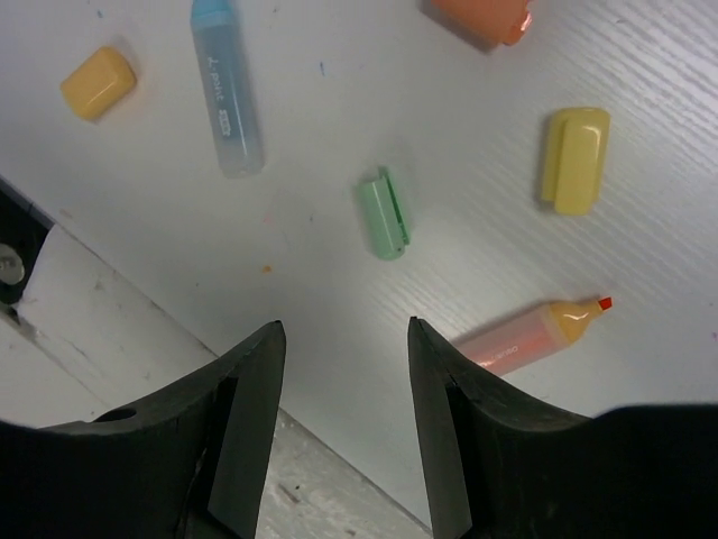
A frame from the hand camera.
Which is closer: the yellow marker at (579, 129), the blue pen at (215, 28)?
the yellow marker

